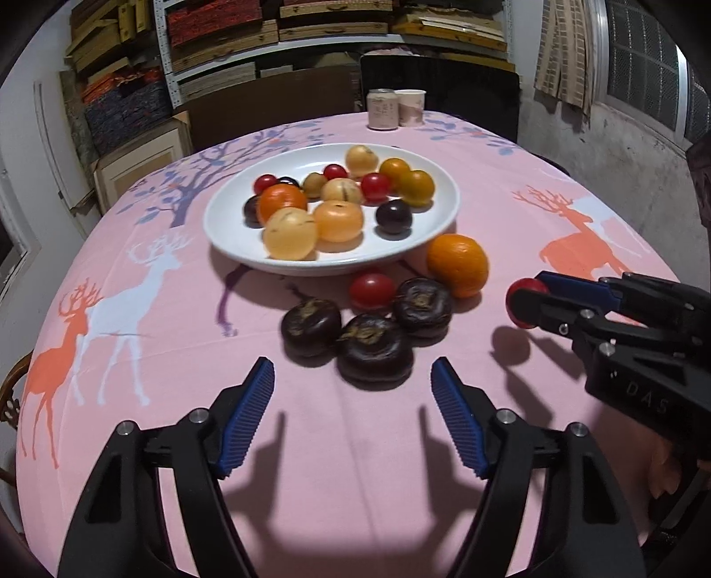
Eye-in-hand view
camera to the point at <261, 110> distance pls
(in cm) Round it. About 106 cm.
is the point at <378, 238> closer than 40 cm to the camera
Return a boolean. True
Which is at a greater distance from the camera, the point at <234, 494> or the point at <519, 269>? The point at <519, 269>.
